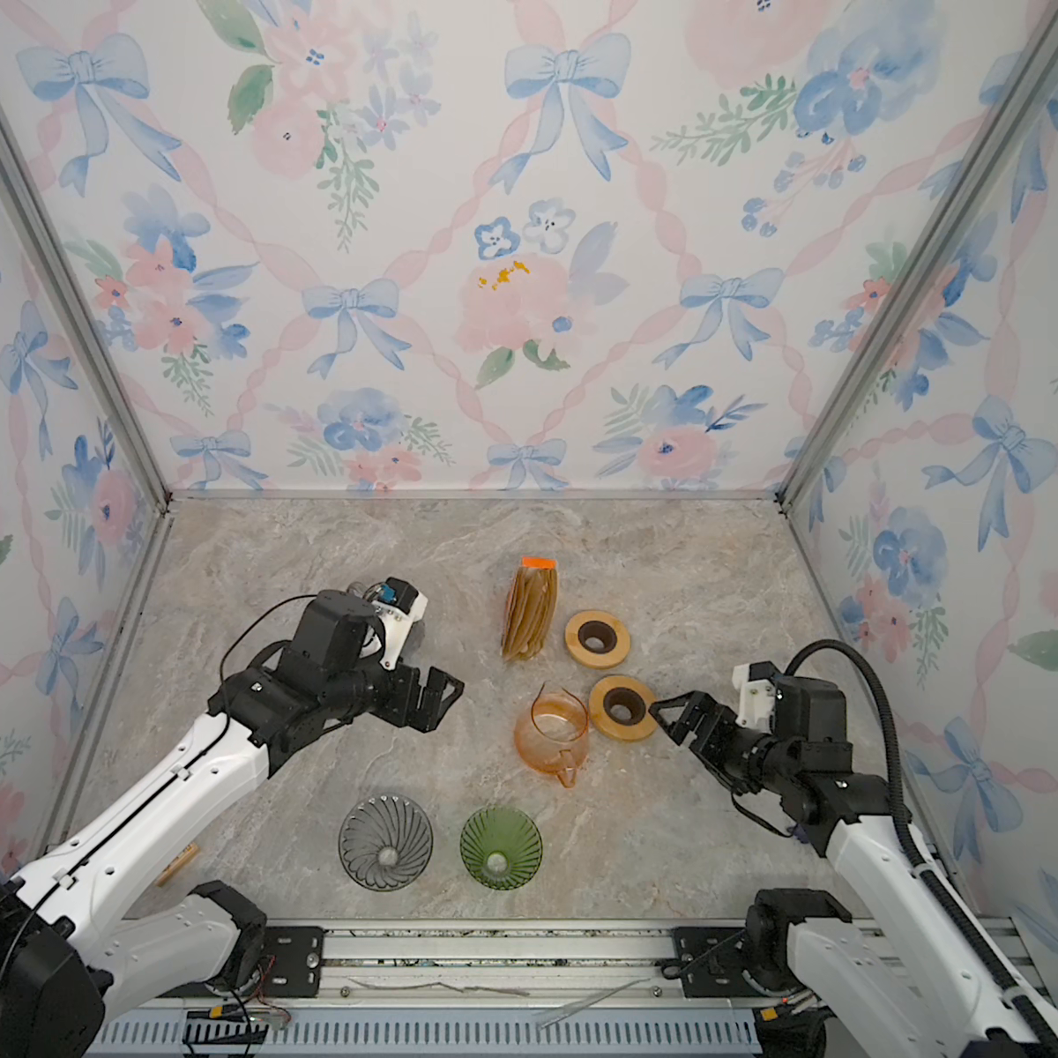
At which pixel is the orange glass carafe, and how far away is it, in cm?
(547, 742), 95.2 cm
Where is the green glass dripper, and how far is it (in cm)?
(500, 848), 82.1 cm
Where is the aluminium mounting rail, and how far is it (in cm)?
(308, 968), 75.0 cm
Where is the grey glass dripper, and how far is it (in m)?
(387, 842), 0.823 m
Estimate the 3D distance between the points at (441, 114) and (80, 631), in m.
0.887
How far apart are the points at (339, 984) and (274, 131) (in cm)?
102.2
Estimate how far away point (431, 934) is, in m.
0.786
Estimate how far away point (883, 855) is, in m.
0.536
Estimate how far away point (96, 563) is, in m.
1.075
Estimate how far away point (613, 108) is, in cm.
81.4
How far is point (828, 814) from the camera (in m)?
0.582
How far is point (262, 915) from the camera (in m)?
0.677
